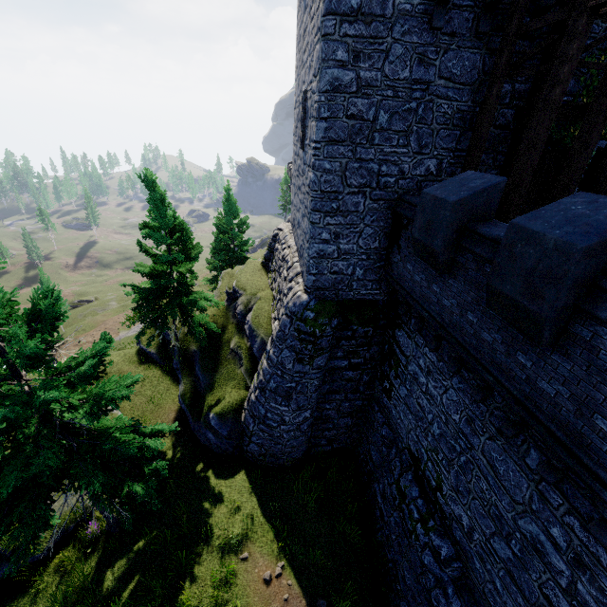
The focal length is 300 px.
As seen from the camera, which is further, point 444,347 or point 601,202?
point 444,347

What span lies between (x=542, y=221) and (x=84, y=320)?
63538 millimetres

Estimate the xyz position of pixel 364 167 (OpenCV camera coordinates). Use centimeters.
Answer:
(194, -431, 960)

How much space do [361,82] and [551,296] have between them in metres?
7.51

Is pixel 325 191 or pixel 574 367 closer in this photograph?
pixel 574 367

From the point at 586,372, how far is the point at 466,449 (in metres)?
4.47

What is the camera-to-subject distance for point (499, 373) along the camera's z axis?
6320 millimetres

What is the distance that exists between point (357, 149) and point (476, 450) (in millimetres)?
9065

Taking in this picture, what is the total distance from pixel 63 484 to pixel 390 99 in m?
13.6

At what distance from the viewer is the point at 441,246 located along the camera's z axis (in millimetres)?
7254

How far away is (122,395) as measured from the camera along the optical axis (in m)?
7.89

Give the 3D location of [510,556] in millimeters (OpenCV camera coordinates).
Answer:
(4697, 5729, 6879)

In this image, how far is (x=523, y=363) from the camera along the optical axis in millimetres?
5773

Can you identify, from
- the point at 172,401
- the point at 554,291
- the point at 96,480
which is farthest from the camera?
the point at 172,401

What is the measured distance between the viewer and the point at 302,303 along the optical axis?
1144cm

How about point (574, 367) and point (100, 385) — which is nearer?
point (574, 367)

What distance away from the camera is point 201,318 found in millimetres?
16188

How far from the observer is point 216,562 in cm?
1030

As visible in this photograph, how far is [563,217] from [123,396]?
10.1m

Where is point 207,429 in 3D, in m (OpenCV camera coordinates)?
(-4.54, 5.92, 14.30)

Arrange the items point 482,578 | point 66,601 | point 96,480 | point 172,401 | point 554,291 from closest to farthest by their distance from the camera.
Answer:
point 554,291 < point 96,480 < point 482,578 < point 66,601 < point 172,401

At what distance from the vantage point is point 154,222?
13.8 meters

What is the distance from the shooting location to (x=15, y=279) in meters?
70.8
